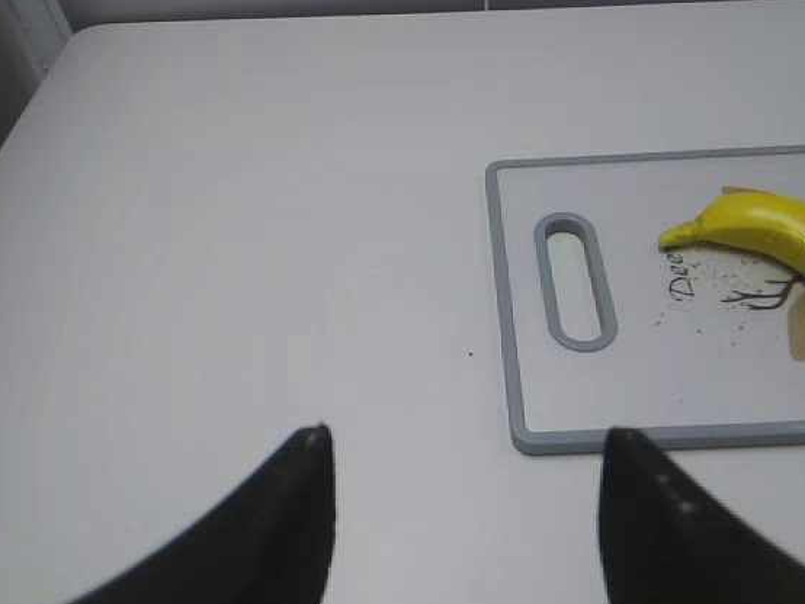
Prompt: Right or left: which way to slide the gripper toward the cutting board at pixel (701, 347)?
Response: Right.

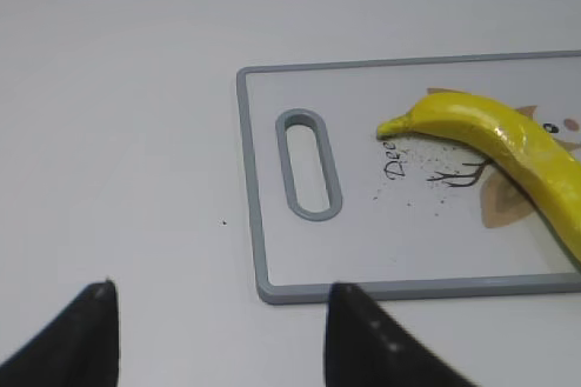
Prompt: Right or left: which way to slide the gripper toward the cutting board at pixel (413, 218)?
Response: Right.

